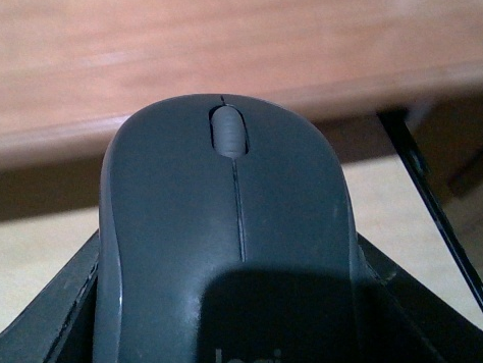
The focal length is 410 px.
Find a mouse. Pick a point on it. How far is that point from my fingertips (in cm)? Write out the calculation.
Where the fingertips would meet: pixel (220, 238), depth ≈ 10.0 cm
Mouse: pixel (230, 262), depth ≈ 7.3 cm
Forward = object depth − fingertip depth = 7.3 − 10.0 = -2.7 cm
Right of the fingertips ≈ 0.0 cm
Down from the fingertips ≈ -0.2 cm
Straight-line distance = √(forward² + right² + down²) = √((-2.7)² + 0.0² + (-0.2)²) = 2.7 cm
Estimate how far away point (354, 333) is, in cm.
7.1
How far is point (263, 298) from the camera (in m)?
0.071
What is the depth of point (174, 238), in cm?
7.5
